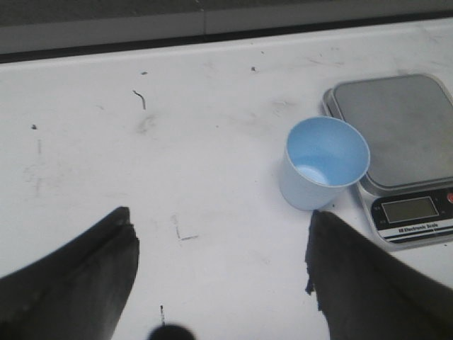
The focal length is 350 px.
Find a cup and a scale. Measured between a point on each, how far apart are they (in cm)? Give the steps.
Cup: pixel (326, 157), depth ≈ 37.5 cm
Scale: pixel (401, 113), depth ≈ 39.6 cm
Offset in the image plane ≈ 10.3 cm
Depth offset = 39.6 - 37.5 = 2.1 cm
Distance = √(offset in the image plane² + depth offset²) = √(10.3² + 2.1²) = 10.5 cm
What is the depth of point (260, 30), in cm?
51.1
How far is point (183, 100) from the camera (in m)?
0.441
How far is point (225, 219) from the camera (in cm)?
36.3
